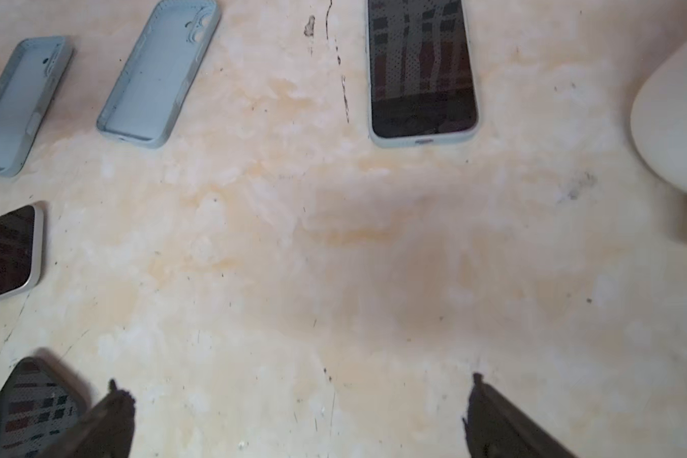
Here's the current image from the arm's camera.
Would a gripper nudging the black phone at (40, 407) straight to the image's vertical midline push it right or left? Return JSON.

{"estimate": "right"}

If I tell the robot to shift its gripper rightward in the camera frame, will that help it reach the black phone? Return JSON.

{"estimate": "no"}

